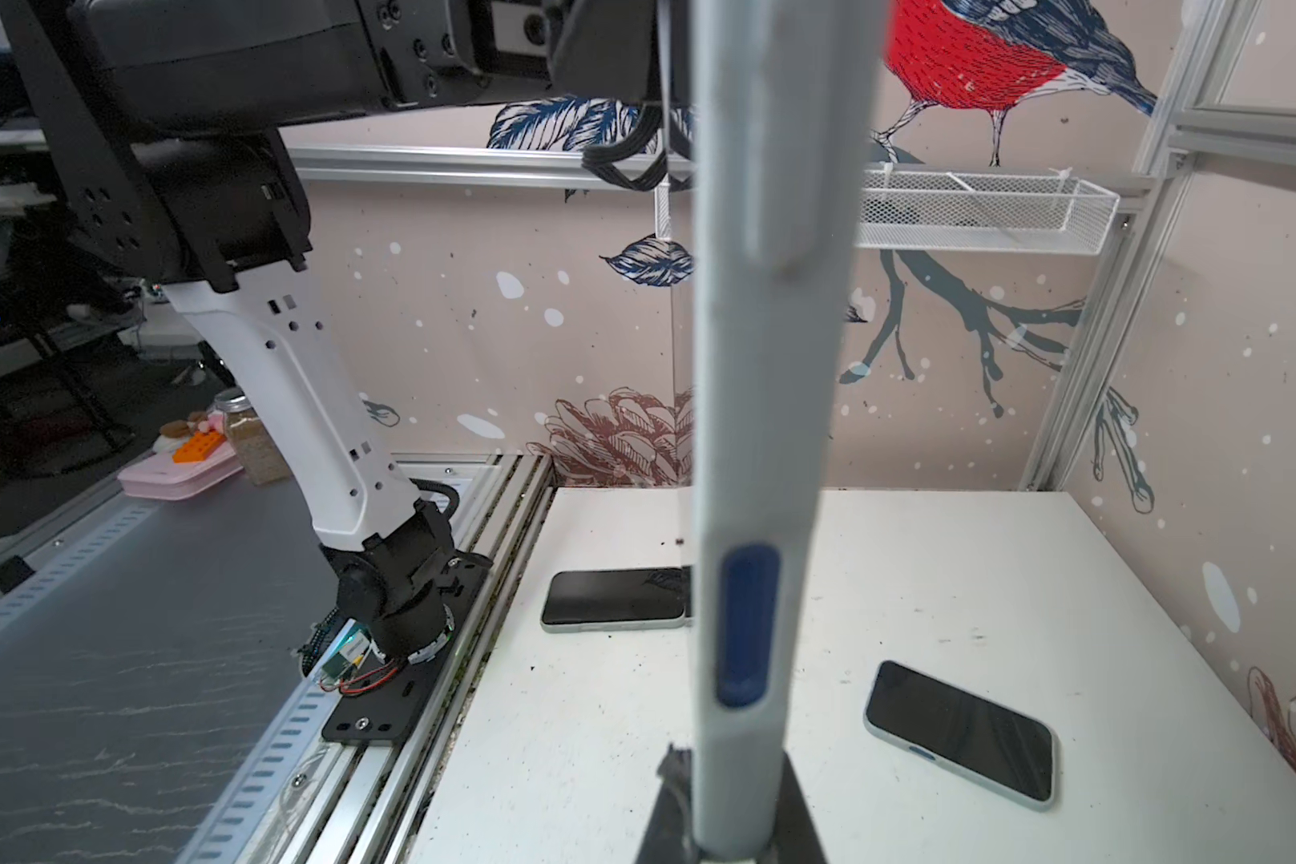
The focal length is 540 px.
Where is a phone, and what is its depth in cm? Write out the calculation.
Pixel: (980, 740)
Endpoints: (950, 771), (981, 698)
Size in the image = sqrt((981 - 950)^2 + (771 - 698)^2) = 79 px
True size ≈ 7.0 cm
Distance = focal length * true size / size in the image = 540 * 7.0 / 79 = 47.8 cm
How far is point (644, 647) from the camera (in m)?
0.535
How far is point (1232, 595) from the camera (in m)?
0.526
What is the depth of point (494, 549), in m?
0.642
